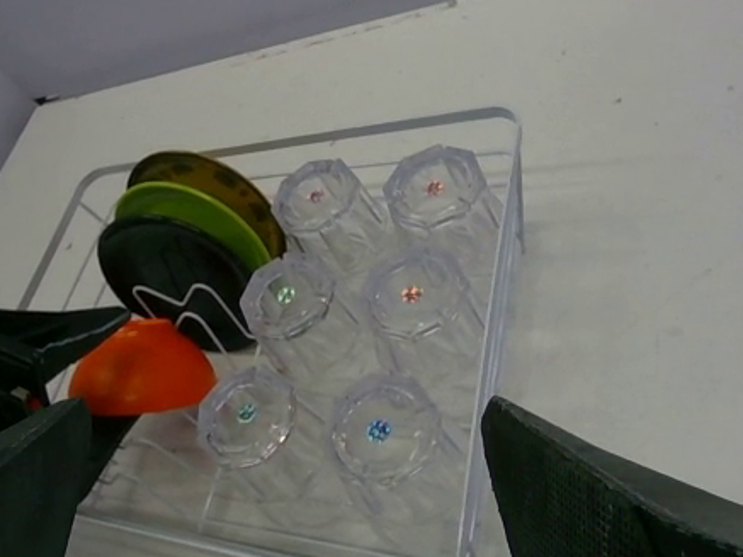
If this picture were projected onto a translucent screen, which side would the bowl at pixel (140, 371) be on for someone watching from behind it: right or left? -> right
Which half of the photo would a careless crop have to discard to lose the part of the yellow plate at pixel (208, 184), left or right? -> left
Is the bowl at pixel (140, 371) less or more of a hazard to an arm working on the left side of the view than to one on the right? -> more
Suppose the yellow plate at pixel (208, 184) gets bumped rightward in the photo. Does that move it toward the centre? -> yes
